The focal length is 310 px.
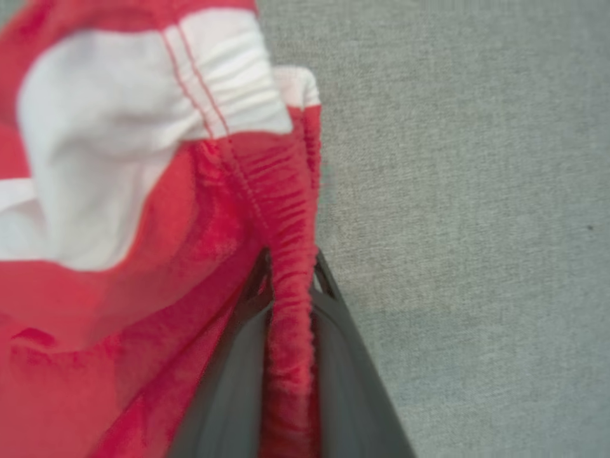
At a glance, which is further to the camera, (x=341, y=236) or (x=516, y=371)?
(x=516, y=371)

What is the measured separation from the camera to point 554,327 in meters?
0.162

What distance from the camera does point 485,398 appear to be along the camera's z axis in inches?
6.37

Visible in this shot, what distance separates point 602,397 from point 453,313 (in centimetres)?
11.1

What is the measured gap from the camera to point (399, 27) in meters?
0.135

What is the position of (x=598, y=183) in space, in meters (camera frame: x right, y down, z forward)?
(0.140, -0.022, 0.156)

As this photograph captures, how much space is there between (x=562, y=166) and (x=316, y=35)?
0.128 metres

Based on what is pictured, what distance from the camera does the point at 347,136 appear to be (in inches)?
5.32

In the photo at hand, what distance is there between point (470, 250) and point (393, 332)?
0.051 m

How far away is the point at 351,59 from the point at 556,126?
0.100 metres

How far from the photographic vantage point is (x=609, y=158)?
15.6 cm

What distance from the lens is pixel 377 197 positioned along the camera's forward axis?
0.139 meters

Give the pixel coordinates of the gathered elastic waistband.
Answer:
[289, 209]

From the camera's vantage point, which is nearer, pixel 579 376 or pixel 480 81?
pixel 480 81

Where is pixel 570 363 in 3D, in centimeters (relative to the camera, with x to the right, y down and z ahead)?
(13.6, 6.9, 16.7)

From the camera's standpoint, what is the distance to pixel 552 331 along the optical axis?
0.162 meters

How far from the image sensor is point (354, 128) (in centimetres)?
13.5
